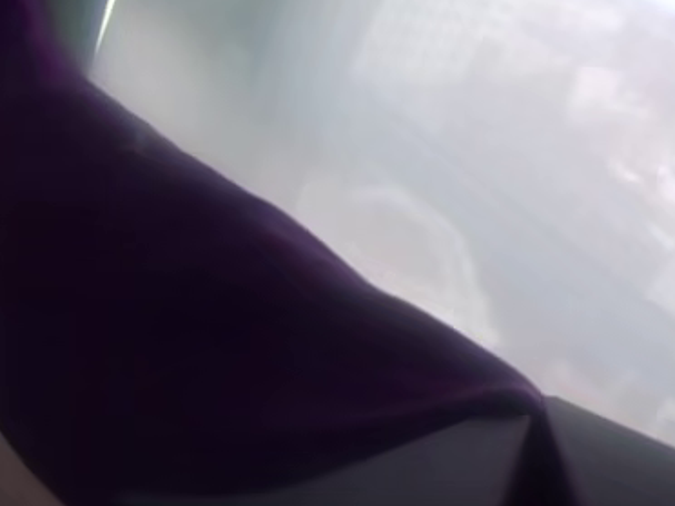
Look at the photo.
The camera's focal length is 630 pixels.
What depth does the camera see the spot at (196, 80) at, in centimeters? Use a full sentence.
In camera coordinates, the spot at (196, 80) has a depth of 104.6 centimeters.
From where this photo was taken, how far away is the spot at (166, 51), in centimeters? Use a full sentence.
The depth of the spot at (166, 51) is 109.9 centimeters.
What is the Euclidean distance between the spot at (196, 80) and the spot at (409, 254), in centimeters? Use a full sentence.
The spot at (196, 80) and the spot at (409, 254) sit about 51.4 centimeters from each other.
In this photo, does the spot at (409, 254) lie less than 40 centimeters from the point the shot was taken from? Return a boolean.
false
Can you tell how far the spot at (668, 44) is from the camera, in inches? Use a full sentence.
Measured from the camera, the spot at (668, 44) is 21.2 inches away.
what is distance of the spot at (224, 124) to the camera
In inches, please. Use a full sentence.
The distance between the lens and the spot at (224, 124) is 40.0 inches.
